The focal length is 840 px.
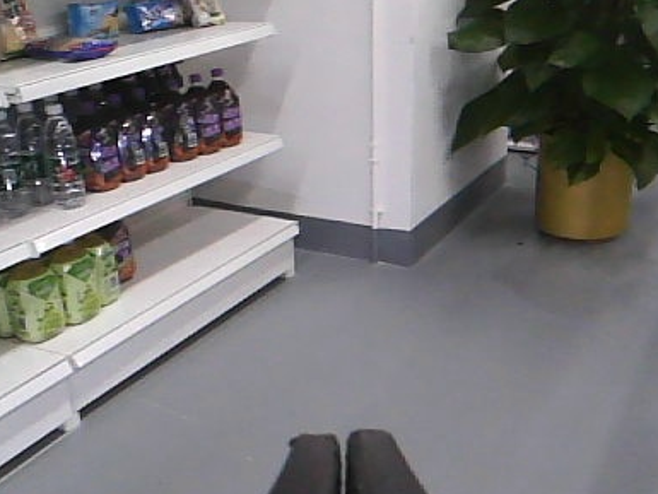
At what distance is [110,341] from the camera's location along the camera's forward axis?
184.4 cm

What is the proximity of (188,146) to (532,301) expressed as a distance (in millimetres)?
998

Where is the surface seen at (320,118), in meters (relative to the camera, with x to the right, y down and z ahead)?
(-0.026, -0.382, 2.530)

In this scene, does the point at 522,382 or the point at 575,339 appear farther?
the point at 575,339

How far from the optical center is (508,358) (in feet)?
6.545

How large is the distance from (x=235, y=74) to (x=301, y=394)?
3.769ft

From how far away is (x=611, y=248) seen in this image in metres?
2.590

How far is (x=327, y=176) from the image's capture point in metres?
2.588

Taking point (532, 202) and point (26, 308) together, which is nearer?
point (26, 308)

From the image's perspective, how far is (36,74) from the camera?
5.700 feet

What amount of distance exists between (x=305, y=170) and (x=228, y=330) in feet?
2.155

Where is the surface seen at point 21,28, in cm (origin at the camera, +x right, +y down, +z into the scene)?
(-67.7, -48.1, 189.6)

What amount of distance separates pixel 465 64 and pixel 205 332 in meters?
1.184

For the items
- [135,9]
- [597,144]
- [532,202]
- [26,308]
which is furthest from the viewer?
[532,202]

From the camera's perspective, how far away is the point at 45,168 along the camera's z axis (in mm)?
1836

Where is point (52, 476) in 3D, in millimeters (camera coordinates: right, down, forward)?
(-545, 452, 1655)

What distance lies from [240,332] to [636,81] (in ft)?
4.063

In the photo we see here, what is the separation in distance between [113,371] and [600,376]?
1096 mm

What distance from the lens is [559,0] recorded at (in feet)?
7.652

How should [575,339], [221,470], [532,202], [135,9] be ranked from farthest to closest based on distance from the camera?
[532,202] > [135,9] > [575,339] > [221,470]

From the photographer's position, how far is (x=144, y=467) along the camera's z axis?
166.7cm

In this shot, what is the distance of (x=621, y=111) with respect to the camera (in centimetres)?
222.5

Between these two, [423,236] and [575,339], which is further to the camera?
[423,236]
